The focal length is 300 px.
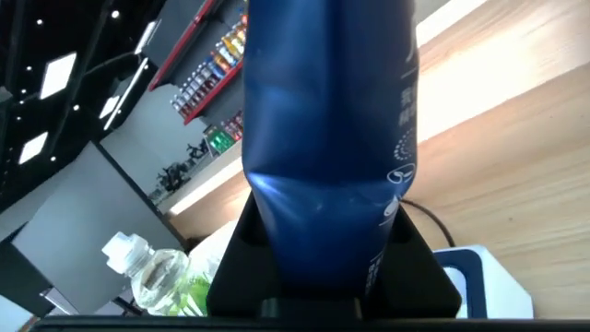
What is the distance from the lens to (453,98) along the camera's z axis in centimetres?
41.5

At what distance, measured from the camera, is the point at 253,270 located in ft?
0.241

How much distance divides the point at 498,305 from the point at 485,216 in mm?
146

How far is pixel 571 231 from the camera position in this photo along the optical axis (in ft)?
0.768

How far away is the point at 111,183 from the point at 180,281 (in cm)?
37.4

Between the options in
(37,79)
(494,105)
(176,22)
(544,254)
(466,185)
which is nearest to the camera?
(544,254)

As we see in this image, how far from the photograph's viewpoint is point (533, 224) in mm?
259

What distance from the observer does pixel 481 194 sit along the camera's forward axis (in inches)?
12.68

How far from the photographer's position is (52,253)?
726 millimetres

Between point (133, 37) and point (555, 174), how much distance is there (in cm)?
444.9

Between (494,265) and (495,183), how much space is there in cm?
15.7

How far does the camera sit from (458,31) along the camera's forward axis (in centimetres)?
36.2

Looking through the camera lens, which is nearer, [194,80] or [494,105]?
[494,105]

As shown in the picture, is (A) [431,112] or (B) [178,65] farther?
(B) [178,65]

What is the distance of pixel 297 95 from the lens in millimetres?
50

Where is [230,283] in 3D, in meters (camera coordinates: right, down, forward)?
(-0.015, 0.027, 0.070)

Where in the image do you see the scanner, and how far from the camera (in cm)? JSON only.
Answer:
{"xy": [484, 272], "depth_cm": 18.9}

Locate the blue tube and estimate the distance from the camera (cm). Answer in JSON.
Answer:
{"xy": [327, 129], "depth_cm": 5.1}

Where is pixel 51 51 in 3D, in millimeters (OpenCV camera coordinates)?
(-2483, -1204, 3095)
